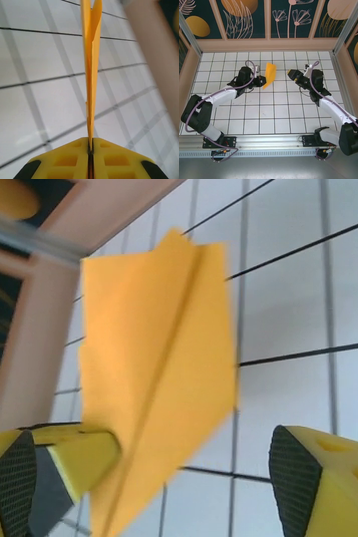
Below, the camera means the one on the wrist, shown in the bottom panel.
Input: Which way, and how far, should the hand shift sideways to be centered on the folded paper near [160, 359]? Tell me briefly.
Output: It comes to 0.7 cm to the right.
Input: depth of the folded paper near [160, 359]
Tell me briefly.
Output: That's 23.6 cm.
